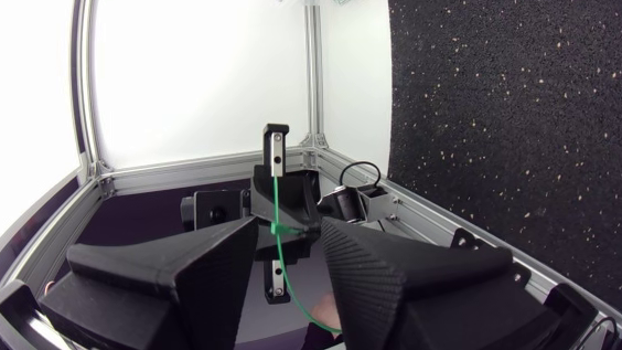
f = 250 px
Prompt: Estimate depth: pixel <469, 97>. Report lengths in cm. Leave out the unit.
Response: 32.1

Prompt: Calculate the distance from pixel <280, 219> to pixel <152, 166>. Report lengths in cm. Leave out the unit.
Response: 68.9

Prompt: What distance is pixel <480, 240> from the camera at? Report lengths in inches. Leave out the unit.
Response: 12.3

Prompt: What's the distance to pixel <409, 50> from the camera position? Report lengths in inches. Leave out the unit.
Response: 16.0

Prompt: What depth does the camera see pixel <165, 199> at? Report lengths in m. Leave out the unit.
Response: 2.542

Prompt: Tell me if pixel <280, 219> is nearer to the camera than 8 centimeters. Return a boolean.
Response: False

